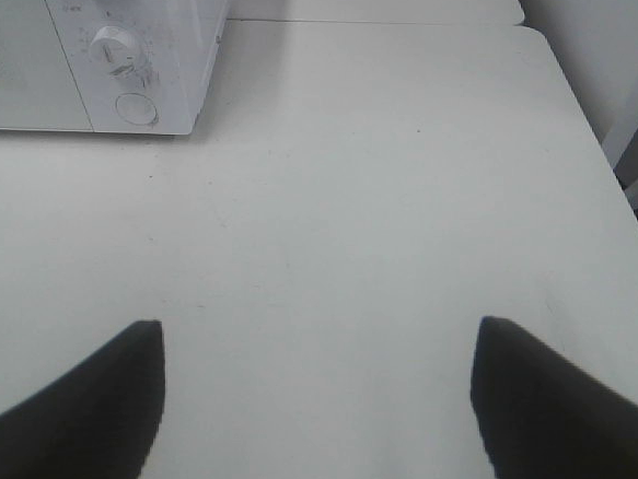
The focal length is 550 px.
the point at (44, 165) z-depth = 51.0 cm
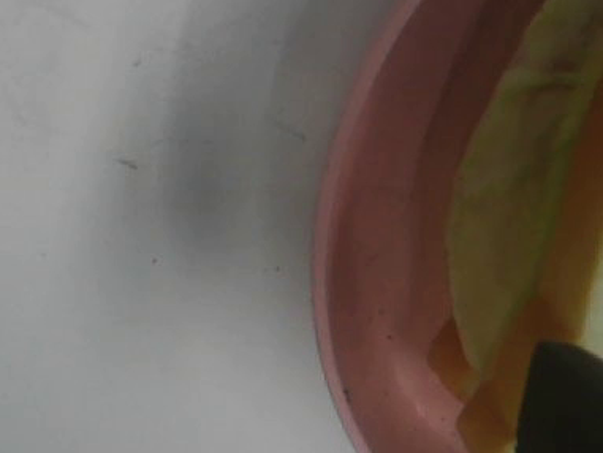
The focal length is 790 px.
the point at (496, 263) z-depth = 19.8 cm
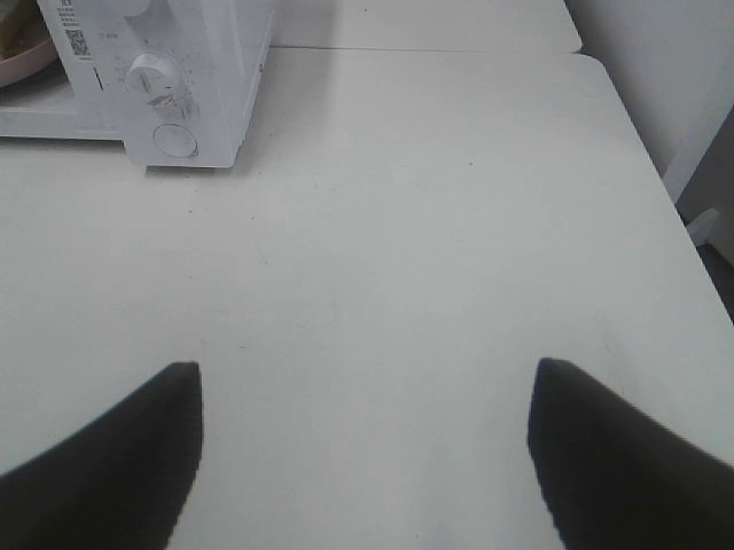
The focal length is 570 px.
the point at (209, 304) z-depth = 43.8 cm
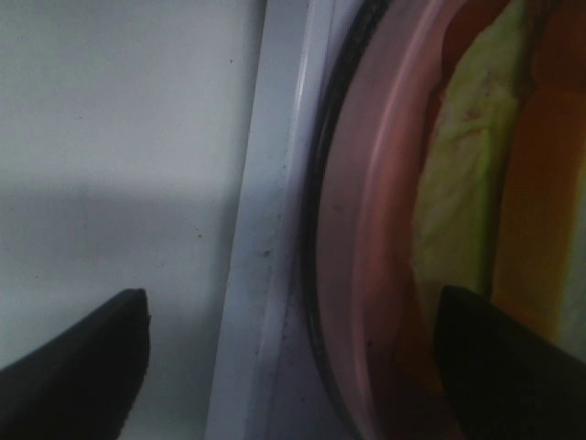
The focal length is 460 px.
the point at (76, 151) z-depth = 14.8 cm
